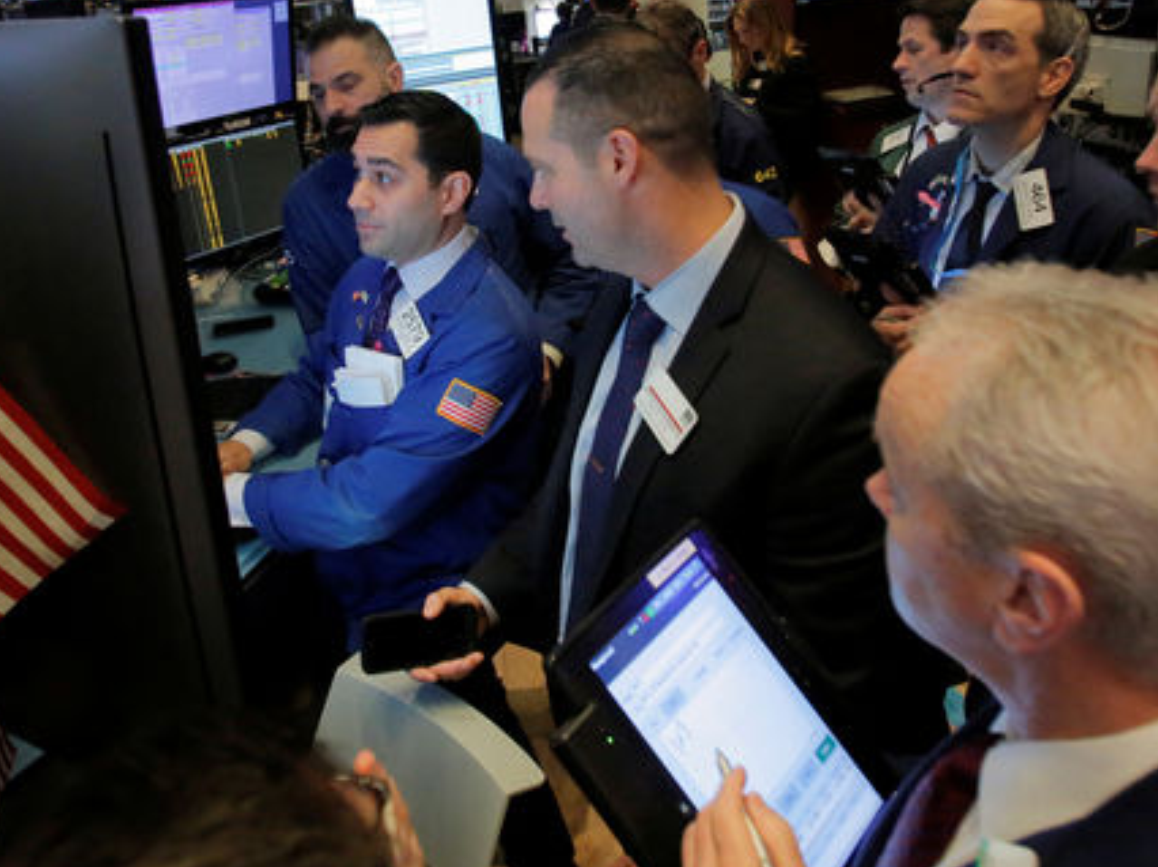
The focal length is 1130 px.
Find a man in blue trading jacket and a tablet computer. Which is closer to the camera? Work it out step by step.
Man in blue trading jacket: at (398, 381), depth ≈ 143.7 cm
Tablet computer: at (699, 708), depth ≈ 88.0 cm
Depths: 88.0 < 143.7
Closer to the camera: tablet computer
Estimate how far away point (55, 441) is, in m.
0.88
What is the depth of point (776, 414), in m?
1.08
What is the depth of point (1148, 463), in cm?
64.5
